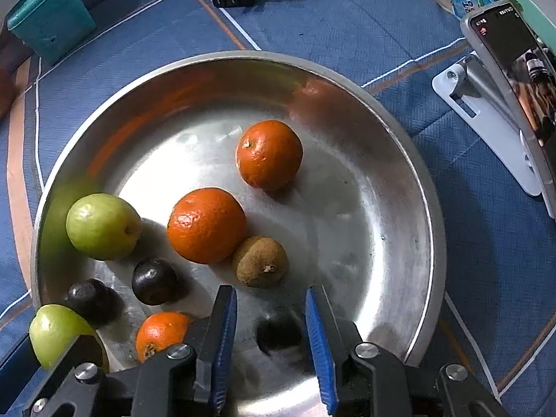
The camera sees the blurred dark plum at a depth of 15.3 cm.
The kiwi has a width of 2.7 cm.
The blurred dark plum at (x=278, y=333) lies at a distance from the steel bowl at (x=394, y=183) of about 9.9 cm.
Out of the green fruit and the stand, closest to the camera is the green fruit.
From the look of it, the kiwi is 14.1 cm from the camera.
